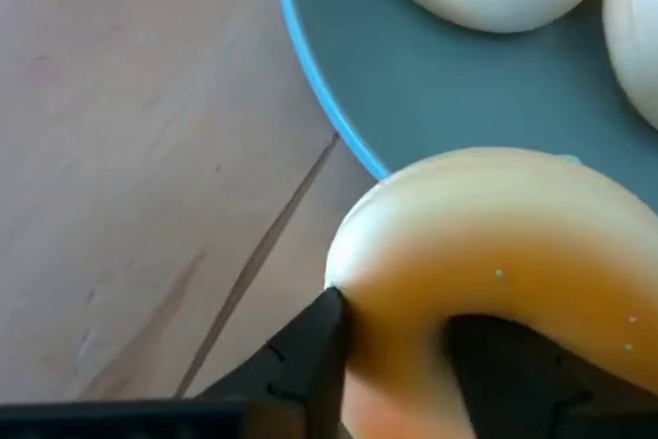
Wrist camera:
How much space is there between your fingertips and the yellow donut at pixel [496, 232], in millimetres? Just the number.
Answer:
38
